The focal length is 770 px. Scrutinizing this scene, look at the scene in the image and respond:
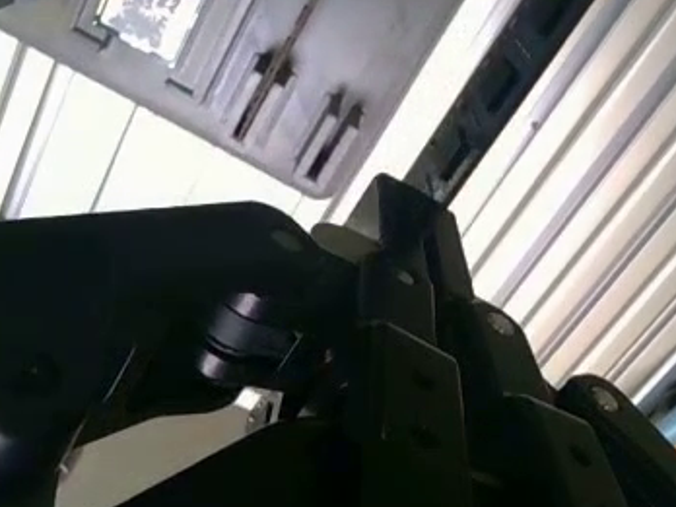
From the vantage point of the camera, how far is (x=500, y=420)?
0.10m

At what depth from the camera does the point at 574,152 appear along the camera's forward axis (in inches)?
13.74

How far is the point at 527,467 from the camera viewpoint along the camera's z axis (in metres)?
0.09

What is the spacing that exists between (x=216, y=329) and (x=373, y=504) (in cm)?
4.4

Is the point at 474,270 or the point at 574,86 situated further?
the point at 474,270

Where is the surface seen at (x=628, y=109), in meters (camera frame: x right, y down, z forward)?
(0.130, -0.064, 0.337)

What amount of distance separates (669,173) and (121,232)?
1.025ft

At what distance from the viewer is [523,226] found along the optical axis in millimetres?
369

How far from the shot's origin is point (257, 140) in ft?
1.14

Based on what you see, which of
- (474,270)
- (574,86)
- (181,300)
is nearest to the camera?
(181,300)

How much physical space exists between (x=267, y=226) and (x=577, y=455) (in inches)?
2.15

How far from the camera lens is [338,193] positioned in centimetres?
36.5

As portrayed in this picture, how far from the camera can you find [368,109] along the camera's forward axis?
0.34m

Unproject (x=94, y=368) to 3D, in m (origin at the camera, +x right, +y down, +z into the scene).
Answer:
(-0.024, 0.011, 0.077)

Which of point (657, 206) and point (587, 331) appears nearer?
point (657, 206)

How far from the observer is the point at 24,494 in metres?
0.07

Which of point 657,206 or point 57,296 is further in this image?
point 657,206

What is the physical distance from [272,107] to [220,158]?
0.04 m

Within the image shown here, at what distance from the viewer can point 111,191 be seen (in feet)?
1.24

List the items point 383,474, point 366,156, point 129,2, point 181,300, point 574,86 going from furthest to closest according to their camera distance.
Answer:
point 366,156
point 574,86
point 129,2
point 181,300
point 383,474

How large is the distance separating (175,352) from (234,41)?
0.25 meters

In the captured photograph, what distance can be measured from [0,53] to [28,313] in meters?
0.31

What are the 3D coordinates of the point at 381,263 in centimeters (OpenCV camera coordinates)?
(0.7, 0.2, 12.0)
